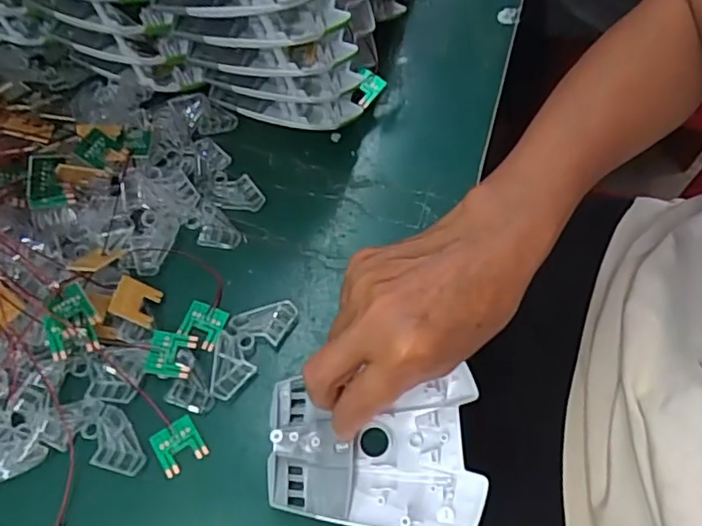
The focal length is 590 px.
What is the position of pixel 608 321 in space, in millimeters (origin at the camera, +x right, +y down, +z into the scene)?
(196, 45, 450)

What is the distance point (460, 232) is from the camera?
292mm

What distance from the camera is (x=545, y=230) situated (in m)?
0.298

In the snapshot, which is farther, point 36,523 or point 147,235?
point 147,235

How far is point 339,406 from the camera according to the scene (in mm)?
291

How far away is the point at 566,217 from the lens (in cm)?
30.2

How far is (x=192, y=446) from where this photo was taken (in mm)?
325

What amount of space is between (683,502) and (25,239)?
418 millimetres

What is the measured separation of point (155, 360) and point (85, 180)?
0.405 ft

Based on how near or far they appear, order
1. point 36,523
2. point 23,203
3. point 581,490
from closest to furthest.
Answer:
point 36,523 → point 23,203 → point 581,490

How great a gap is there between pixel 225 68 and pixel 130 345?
0.183 meters

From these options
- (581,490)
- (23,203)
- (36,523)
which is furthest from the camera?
(581,490)

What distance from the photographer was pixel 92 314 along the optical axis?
325 millimetres

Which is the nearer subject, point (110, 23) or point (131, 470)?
point (131, 470)

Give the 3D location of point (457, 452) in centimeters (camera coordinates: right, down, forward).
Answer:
(5.6, 10.0, 31.2)

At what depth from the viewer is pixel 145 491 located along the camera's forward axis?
12.41 inches

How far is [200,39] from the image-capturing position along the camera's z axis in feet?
1.196

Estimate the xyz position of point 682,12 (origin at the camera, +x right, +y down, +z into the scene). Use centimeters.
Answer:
(18.2, -13.7, 32.4)

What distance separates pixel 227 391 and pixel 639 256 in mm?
314

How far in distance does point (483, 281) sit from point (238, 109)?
9.14 inches

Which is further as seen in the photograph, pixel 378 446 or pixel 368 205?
pixel 368 205

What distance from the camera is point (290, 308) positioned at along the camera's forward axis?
35.4cm
